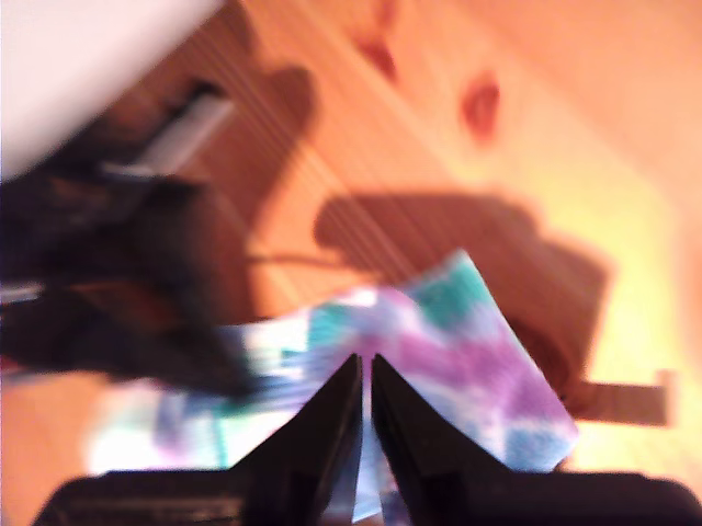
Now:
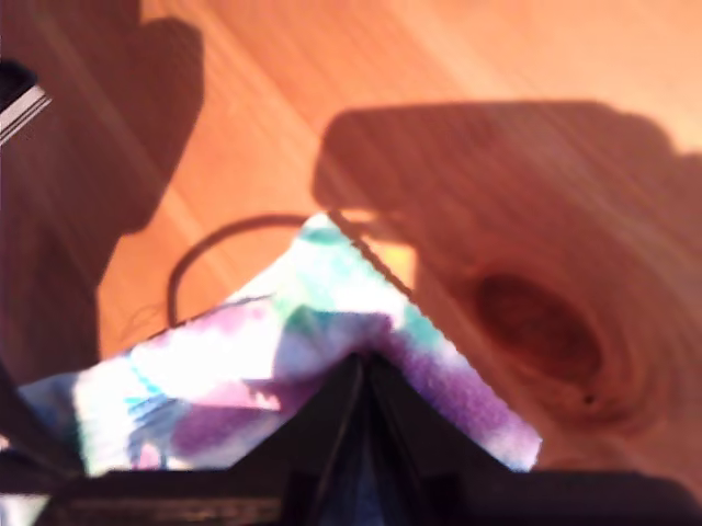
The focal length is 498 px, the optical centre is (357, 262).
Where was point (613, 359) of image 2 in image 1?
[576, 372]
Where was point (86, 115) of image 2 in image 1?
[203, 197]
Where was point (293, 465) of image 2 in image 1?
on the gripper
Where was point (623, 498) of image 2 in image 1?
on the gripper
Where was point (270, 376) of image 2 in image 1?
hidden
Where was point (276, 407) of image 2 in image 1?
hidden
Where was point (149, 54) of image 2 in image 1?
[257, 158]
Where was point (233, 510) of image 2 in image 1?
on the gripper
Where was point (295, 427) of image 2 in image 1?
on the gripper
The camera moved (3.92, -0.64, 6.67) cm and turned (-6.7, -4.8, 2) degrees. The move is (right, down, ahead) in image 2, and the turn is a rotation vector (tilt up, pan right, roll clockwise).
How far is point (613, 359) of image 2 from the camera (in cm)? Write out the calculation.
Match in image 1: (576, 372)
Lens distortion: small
Corrected for the turn = (576, 372) rotated by (6.7, 4.8, -2) degrees = (626, 307)
Parallax in y = 307 - 359 = -52 px
Pixels from centre = 307 - 262 = 45 px
Depth = (focal length * move down - pixels from centre * move ahead) / parallax = (498 * (-0.64) - 45 * 6.67) / (-52) = (-318.72 - 300.15) / (-52) = -618.87 / (-52) = 11.9 cm
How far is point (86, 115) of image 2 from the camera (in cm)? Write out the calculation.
Match in image 1: (203, 197)
Lens distortion: small
Corrected for the turn = (203, 197) rotated by (6.7, 4.8, -2) degrees = (242, 143)
Parallax in x = 242 - 86 = 156 px
Pixels from centre = 242 - 357 = -115 px
Depth = (focal length * move right - pixels from centre * move ahead) / parallax = (498 * 3.92 - (-115) * 6.67) / 156 = (1952.16 - (-767.05)) / 156 = 2719.21 / 156 = 17.4 cm
